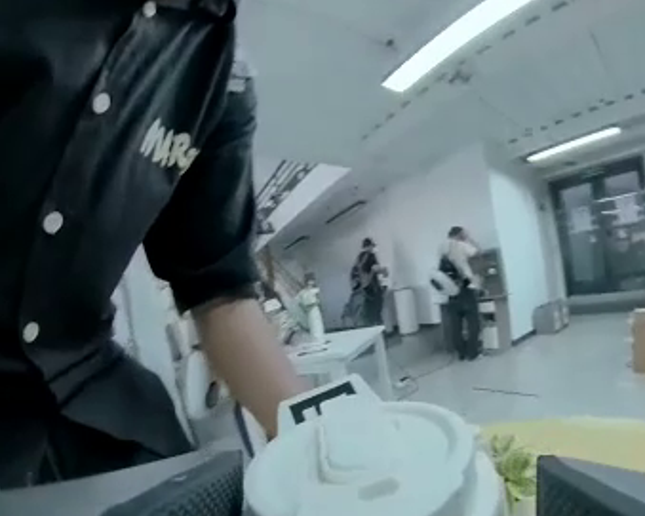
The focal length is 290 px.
farther from viewpoint the spot at x=326, y=176 vs the spot at x=613, y=94	The spot at x=326, y=176.
depth separation the spot at x=155, y=347 to the spot at x=434, y=242	1.9 meters.
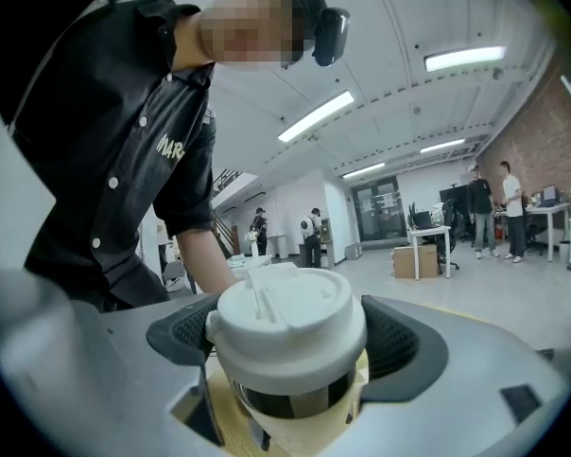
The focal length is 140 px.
farther from viewpoint the spot at x=391, y=210 vs the spot at x=278, y=115	The spot at x=391, y=210.
depth separation the spot at x=325, y=98 to the spot at x=243, y=180	2.8 meters.
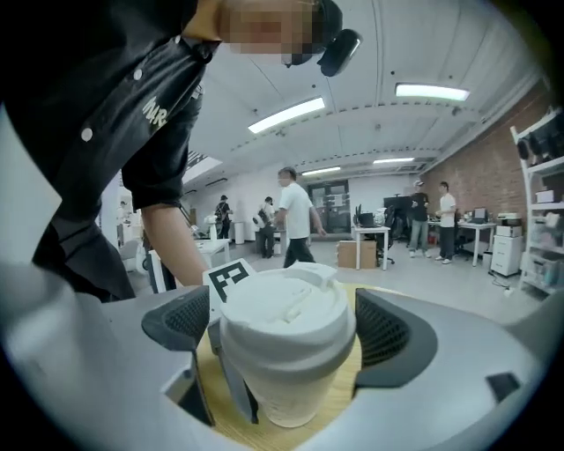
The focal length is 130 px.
farther from viewpoint the spot at x=263, y=184 vs the spot at x=402, y=259	The spot at x=263, y=184.
depth separation the spot at x=337, y=254 to the spot at x=214, y=193	1.8 meters.
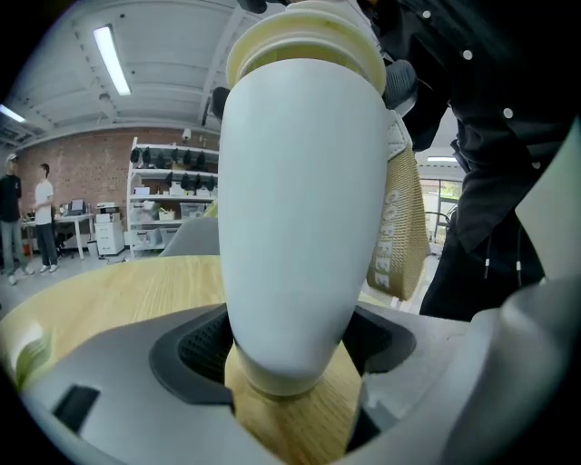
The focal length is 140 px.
farther from viewpoint the spot at x=180, y=162 vs the spot at x=208, y=158	The spot at x=208, y=158.
